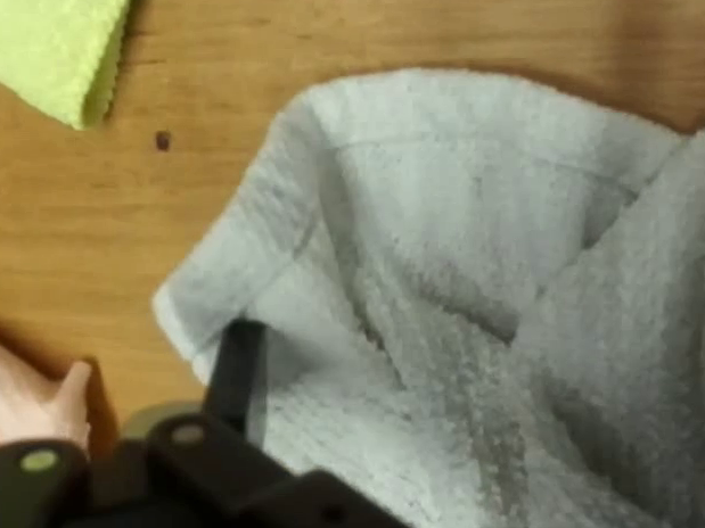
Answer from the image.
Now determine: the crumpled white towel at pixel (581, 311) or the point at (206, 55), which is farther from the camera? The point at (206, 55) sits farther back.
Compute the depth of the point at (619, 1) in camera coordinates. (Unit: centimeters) Somewhere near 14.6 centimeters.
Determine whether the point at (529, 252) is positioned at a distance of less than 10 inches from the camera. yes
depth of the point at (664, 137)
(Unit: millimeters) Depth: 150 millimeters.
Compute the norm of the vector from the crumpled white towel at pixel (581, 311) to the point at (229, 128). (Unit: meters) I get 0.087 meters.
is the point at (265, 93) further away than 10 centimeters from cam yes
